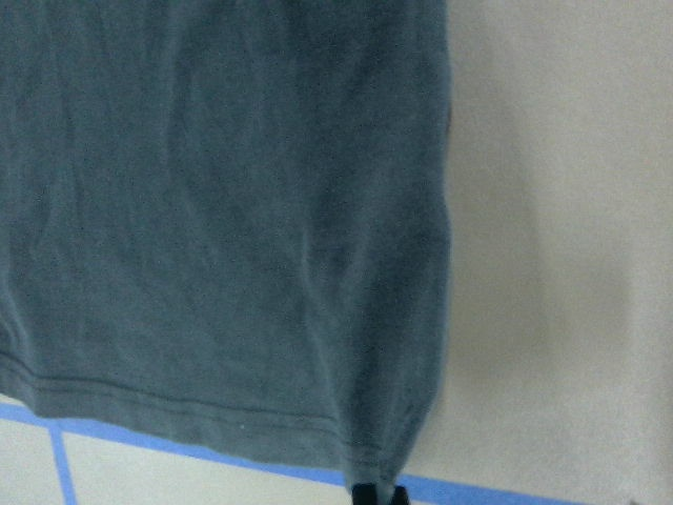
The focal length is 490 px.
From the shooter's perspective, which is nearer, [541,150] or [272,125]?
[541,150]

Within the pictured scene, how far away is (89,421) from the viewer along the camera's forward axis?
244mm

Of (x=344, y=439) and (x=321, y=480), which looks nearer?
(x=344, y=439)

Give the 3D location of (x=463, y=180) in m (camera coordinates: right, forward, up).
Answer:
(0.038, 0.148, 0.021)

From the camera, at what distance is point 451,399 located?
16.3cm

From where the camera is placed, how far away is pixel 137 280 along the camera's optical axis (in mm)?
208

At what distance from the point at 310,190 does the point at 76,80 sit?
0.377ft

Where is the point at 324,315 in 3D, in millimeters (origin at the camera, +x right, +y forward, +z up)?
(-5, 169, -22)

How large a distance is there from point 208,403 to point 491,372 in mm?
118

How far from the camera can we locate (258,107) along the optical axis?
0.555 ft

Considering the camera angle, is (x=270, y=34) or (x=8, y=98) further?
(x=8, y=98)

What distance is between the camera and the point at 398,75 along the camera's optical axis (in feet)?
0.486

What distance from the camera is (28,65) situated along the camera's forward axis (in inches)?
8.21

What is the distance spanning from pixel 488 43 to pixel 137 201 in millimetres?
144

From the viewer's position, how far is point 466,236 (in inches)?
5.92

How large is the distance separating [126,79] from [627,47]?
0.170m

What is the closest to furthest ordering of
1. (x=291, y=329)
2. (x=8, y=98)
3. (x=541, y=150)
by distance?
(x=541, y=150), (x=291, y=329), (x=8, y=98)

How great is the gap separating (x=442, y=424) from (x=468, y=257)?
0.195ft

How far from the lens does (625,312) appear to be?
13.7 centimetres

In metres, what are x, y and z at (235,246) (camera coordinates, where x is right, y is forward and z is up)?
(-0.039, 0.185, 0.002)

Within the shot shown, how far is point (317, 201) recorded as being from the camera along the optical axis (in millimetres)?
166

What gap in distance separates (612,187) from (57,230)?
0.221m

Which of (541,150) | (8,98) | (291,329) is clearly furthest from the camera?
(8,98)
